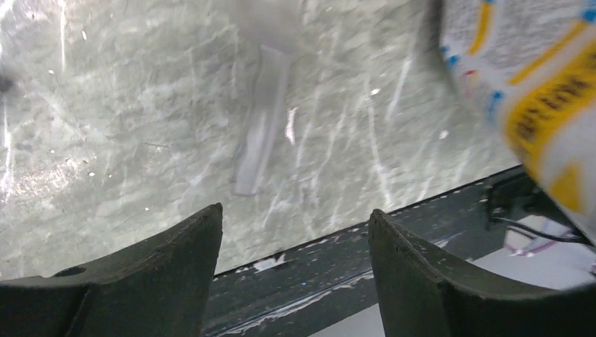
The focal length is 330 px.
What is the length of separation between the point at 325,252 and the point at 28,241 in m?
0.242

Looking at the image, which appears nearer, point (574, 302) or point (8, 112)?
point (574, 302)

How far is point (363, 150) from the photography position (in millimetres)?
317

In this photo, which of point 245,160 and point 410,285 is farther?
point 245,160

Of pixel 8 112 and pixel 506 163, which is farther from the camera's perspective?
pixel 506 163

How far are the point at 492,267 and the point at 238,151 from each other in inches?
16.88

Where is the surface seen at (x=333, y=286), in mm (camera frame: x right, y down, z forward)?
(39, 128, 357)

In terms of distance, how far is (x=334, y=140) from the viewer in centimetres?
30.1

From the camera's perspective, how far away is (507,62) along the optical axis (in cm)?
19.7

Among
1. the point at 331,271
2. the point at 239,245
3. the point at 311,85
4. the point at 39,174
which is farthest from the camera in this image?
the point at 331,271

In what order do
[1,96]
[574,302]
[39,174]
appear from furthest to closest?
1. [39,174]
2. [1,96]
3. [574,302]

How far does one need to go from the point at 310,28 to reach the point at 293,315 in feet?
0.907

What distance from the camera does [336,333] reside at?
38.5cm

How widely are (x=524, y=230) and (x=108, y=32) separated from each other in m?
0.553

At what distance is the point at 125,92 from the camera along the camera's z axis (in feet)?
0.737

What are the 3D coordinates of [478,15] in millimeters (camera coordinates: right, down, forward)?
(120, -102, 217)

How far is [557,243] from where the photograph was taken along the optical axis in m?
0.540

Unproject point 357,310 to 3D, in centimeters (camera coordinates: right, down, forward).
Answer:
(7.0, 16.7, 38.5)

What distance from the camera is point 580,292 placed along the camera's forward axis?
1.42 inches

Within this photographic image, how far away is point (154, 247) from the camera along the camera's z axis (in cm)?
9.5

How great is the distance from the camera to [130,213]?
25.2 centimetres

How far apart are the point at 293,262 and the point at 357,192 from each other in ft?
0.310

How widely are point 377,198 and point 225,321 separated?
193 millimetres
